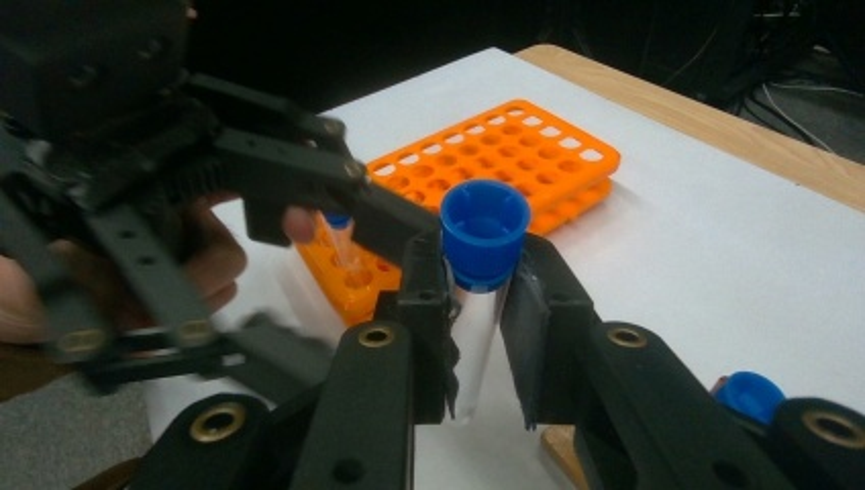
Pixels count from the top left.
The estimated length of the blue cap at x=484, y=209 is 19 millimeters.
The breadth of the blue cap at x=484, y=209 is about 12 millimeters.
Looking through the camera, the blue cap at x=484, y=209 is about 73 millimeters away.
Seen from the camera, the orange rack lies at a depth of 359 millimeters.
